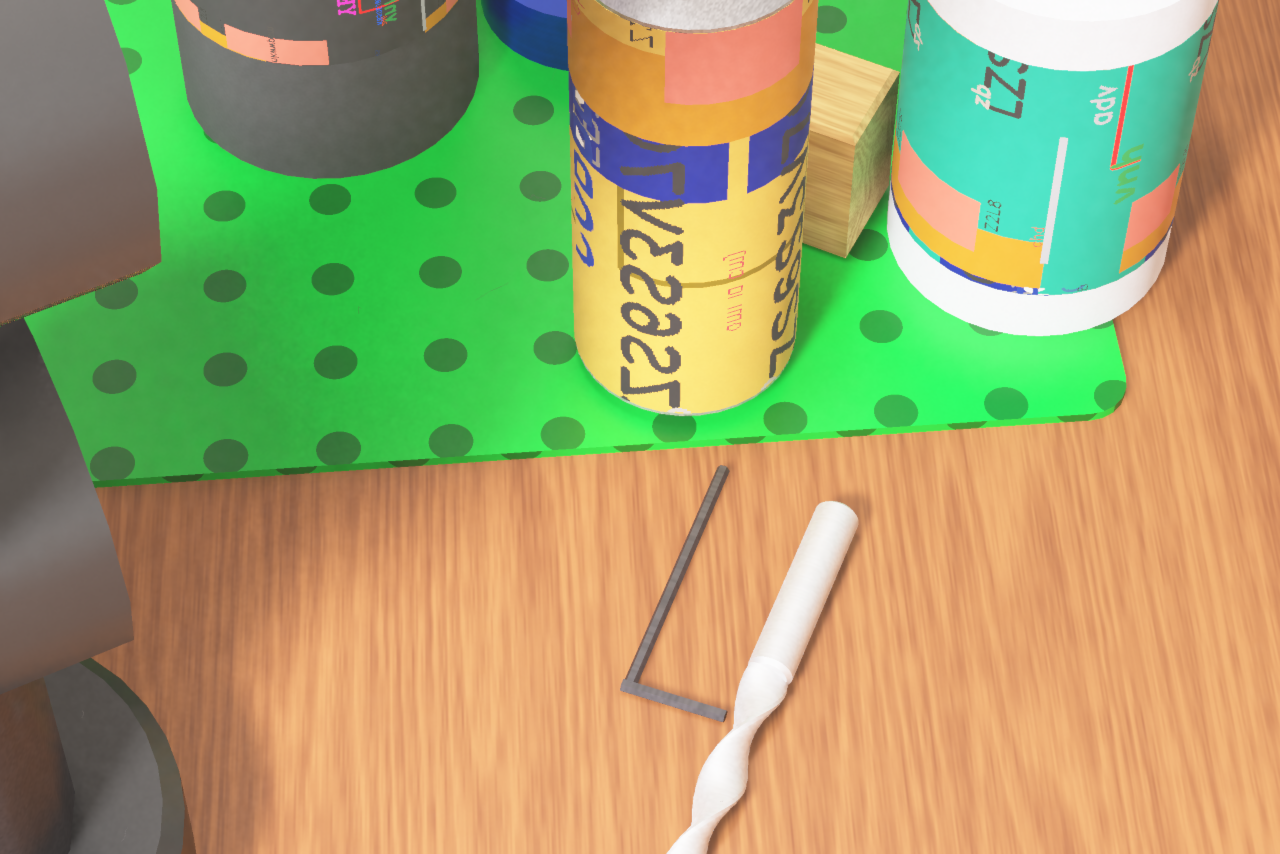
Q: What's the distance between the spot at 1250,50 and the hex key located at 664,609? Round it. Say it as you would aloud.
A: twenty-four centimetres
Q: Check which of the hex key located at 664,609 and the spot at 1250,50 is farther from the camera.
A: the spot at 1250,50
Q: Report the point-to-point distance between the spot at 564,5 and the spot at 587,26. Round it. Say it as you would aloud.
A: fifteen centimetres
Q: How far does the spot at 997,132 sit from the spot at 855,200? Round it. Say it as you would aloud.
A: six centimetres
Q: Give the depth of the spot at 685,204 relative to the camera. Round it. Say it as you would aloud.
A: sixty-six centimetres
